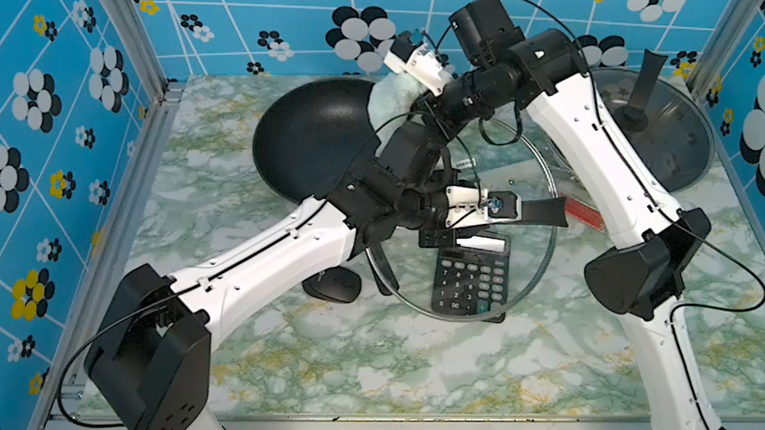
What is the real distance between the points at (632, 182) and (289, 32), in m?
0.801
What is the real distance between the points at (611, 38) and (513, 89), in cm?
67.0
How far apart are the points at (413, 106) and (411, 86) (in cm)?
2.9
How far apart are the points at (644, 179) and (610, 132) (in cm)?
5.7
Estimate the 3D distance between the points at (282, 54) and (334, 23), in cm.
14.6
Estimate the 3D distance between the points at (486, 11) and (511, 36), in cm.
4.1
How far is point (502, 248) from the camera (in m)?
0.945
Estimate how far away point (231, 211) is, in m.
1.031
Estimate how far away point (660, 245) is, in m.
0.541
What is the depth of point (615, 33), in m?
1.168
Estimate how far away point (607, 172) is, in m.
0.564
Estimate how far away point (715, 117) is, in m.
1.214
